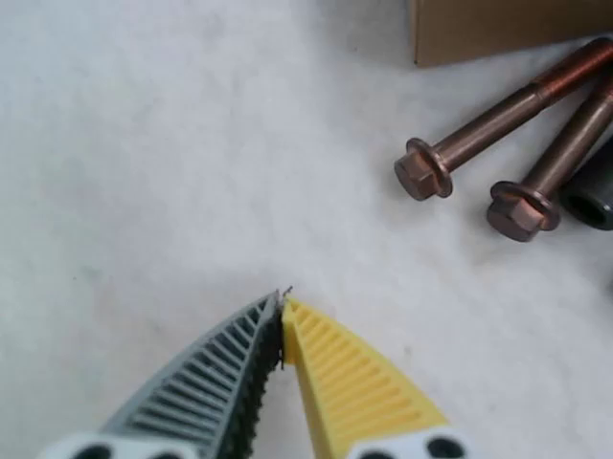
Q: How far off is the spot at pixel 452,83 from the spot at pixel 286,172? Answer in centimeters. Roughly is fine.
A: 6 centimeters
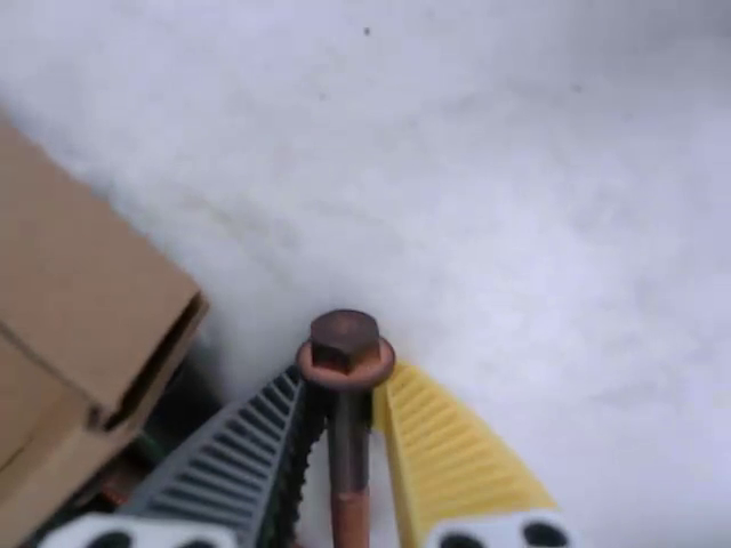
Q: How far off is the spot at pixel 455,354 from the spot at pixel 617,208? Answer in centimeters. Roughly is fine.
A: 5 centimeters
